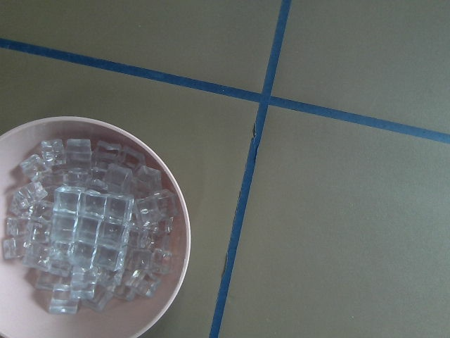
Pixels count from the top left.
Question: Test: the ice at (52, 151) width greater than 0.9 cm? Answer yes or no.
Answer: Yes.

Question: how far away is the matt pink bowl from the camera in this shot
(in cm)
Answer: 30.0

Question: What is the distance between the camera and the ice at (52, 151) (cm)?
Answer: 31.0

